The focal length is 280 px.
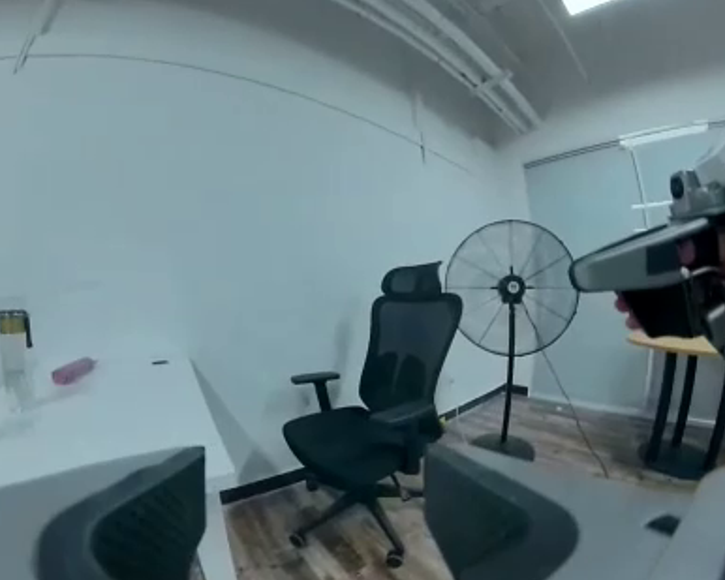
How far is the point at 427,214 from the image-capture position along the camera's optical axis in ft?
6.559

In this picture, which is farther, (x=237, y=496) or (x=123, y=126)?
(x=237, y=496)

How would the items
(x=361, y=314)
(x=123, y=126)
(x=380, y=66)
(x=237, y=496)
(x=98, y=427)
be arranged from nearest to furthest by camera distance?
(x=98, y=427) → (x=123, y=126) → (x=237, y=496) → (x=361, y=314) → (x=380, y=66)

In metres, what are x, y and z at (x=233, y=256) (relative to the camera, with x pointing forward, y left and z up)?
(1.144, 0.553, 0.155)

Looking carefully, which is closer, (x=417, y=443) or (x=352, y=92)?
(x=417, y=443)

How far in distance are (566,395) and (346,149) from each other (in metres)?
2.798

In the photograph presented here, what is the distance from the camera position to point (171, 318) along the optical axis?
0.964 metres

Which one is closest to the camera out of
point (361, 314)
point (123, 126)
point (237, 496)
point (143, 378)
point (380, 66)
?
point (143, 378)

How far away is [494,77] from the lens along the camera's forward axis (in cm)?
185.9

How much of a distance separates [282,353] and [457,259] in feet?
3.679

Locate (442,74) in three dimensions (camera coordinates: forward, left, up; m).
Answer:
(2.359, -0.800, 2.036)

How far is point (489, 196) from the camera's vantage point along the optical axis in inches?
104.32

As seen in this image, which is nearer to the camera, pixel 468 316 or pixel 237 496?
pixel 237 496

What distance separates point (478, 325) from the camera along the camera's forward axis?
5.426 ft

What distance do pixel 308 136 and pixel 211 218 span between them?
71.3cm

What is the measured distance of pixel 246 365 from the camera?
3.787 feet

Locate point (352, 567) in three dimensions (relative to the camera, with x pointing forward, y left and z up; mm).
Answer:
(756, 0, -1005)

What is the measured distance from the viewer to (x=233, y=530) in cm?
87.0

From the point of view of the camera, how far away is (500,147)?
2787 mm

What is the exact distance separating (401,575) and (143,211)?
1698 millimetres

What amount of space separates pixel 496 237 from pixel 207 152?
1568 millimetres

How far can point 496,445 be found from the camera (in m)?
1.596

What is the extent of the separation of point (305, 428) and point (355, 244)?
99.2cm
